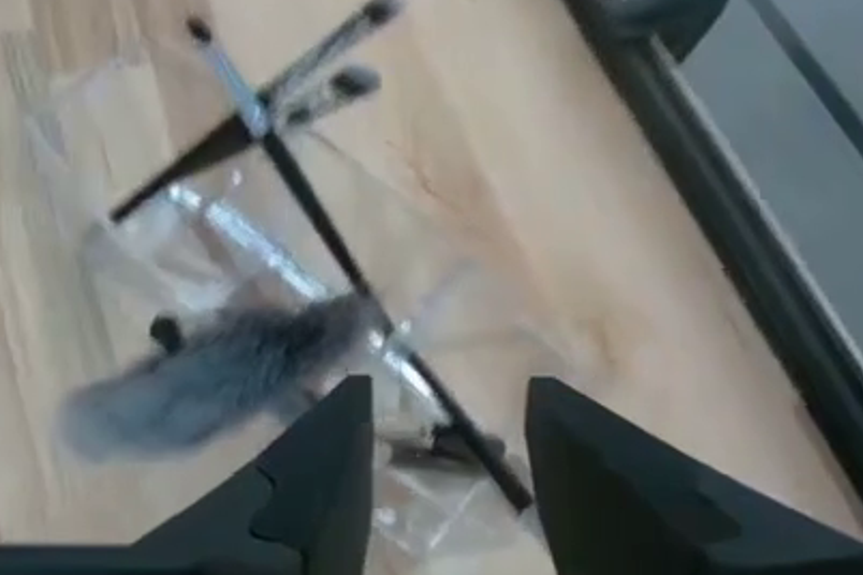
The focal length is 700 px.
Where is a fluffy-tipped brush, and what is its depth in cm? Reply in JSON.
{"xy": [194, 391], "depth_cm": 12.7}
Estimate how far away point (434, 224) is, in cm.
30.6
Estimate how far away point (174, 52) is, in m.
0.32
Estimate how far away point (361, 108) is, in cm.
32.5
